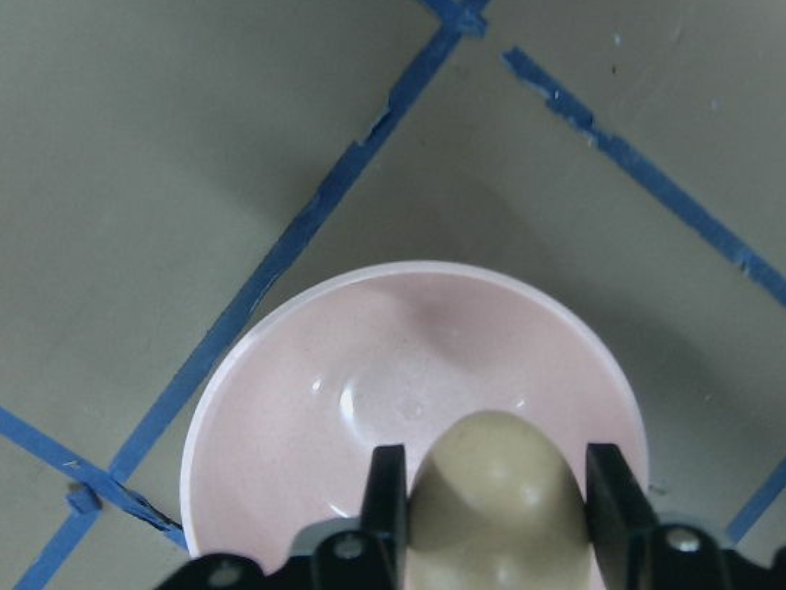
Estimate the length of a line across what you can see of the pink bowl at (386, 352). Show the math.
Real size ≈ 13.9 cm
Opposite edges: (184, 450), (609, 353)
Apparent size = √((609 − 184)² + (450 − 353)²) = 436 px
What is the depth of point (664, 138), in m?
0.277
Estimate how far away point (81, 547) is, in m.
0.279
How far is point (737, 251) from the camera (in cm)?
28.7
